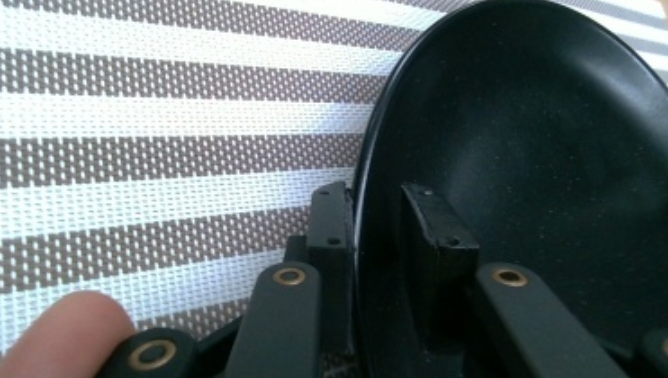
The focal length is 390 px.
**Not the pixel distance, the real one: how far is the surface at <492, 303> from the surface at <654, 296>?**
0.161 meters.

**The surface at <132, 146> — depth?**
0.101 meters.

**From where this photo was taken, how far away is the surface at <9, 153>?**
0.088 meters.

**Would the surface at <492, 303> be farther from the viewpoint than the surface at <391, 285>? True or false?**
False.

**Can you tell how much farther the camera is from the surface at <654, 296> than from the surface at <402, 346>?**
0.076 meters.

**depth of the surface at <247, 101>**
0.119 meters.

